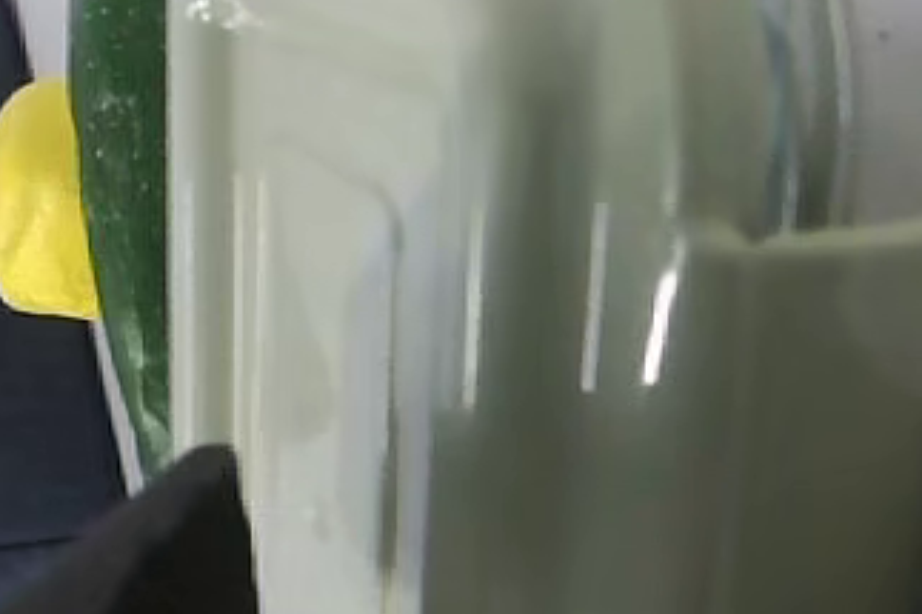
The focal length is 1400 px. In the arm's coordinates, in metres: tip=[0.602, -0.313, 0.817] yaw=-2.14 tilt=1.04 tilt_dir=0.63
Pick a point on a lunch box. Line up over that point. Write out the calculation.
Lunch box: at (578, 412)
Where the gripper would land: (624, 537)
Error right in the picture ≈ 0.017 m (measured parallel to the ground, though from here the point appears left of the landing spot)
Error up in the picture ≈ 0.016 m
Picture right, in the arm's axes = (cos(yaw), sin(yaw)) = (cos(-2.14), sin(-2.14)) = (-0.539, -0.842)
Picture up, in the arm's axes = (-sin(yaw), cos(yaw)) = (0.842, -0.539)
Move = error right × picture right + error up × picture up = 0.017 × (-0.539, -0.842) + 0.016 × (0.842, -0.539) = (0.004, -0.023) m
Goal = tip + move = (0.602, -0.313) + (0.004, -0.023) = (0.606, -0.336) m
Distance to move = √(0.004² + (-0.023)²) = 0.023 m
Lined up to begin with (within 0.02 m)? 0.023 ≥ 0.02, so no
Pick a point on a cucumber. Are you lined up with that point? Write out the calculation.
Cucumber: at (132, 38)
Where the gripper would land: (624, 537)
Error right in the picture ≈ -0.168 m
Error up in the picture ≈ 0.047 m
Picture right, in the arm's axes = (cos(yaw), sin(yaw)) = (cos(-2.14), sin(-2.14)) = (-0.539, -0.842)
Picture up, in the arm's axes = (-sin(yaw), cos(yaw)) = (0.842, -0.539)
Move = error right × picture right + error up × picture up = -0.168 × (-0.539, -0.842) + 0.047 × (0.842, -0.539) = (0.130, 0.116) m
Goal = tip + move = (0.602, -0.313) + (0.130, 0.116) = (0.732, -0.197) m
Distance to move = √(0.130² + 0.116²) = 0.174 m
Lined up (within 0.02 m)? 0.174 ≥ 0.02, so no
